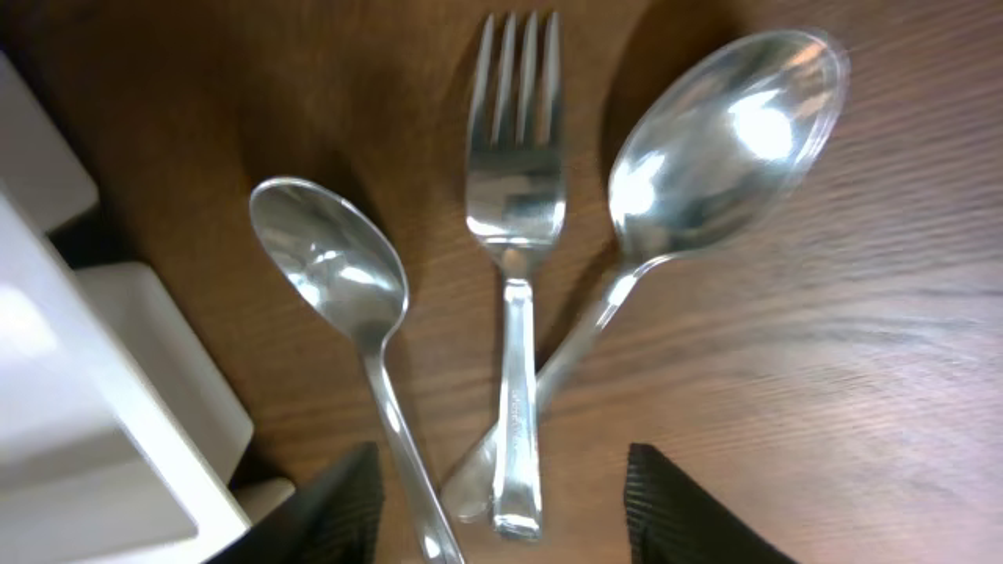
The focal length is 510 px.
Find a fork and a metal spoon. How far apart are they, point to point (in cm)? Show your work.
Fork: at (517, 198), depth ≈ 13.8 cm
Metal spoon: at (726, 141), depth ≈ 12.0 cm
Difference in the image plane ≈ 5.0 cm
Depth difference = 13.8 - 12.0 = 1.8 cm
Total distance = √(difference in the image plane² + depth difference²) = √(5.0² + 1.8²) = 5.3 cm
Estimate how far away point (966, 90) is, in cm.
12.2
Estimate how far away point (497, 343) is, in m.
0.172
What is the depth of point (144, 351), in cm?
16.3
